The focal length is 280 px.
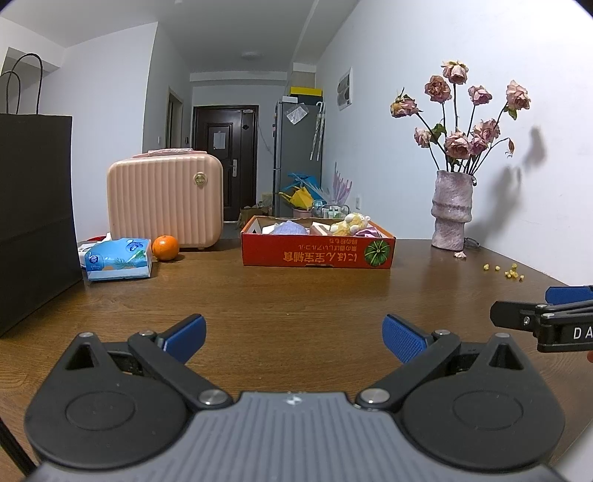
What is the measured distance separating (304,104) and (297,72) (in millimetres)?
935

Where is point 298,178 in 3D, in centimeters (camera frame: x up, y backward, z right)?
(73.2, -284.0, 3.0)

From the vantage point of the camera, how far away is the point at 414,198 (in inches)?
52.59

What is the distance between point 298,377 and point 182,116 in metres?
4.436

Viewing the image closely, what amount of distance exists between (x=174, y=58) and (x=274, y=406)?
414.4 centimetres

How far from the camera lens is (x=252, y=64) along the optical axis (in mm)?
3694

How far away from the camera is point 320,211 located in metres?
2.320

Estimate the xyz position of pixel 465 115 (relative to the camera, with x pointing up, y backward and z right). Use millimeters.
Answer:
(528, -859, 677)

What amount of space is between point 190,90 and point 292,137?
2499 mm

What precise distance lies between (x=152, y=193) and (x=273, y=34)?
10.708ft

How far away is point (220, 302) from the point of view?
0.412m

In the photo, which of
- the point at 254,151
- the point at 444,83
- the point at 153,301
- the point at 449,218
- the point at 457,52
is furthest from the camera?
the point at 254,151

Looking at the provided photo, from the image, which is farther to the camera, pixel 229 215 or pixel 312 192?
pixel 229 215

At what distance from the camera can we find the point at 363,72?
5.955 feet

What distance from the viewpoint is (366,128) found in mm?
1878

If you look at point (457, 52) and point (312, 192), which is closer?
point (457, 52)

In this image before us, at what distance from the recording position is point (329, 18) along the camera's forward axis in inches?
81.87

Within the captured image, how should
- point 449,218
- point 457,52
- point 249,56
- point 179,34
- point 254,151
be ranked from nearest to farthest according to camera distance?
1. point 449,218
2. point 457,52
3. point 179,34
4. point 249,56
5. point 254,151

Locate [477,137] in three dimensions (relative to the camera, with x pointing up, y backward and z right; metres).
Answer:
(0.300, -0.589, 0.495)

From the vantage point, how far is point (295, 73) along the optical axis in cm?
342.4

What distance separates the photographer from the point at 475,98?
51.8 centimetres

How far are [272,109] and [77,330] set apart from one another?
16.311 feet

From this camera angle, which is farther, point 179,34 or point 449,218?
point 179,34
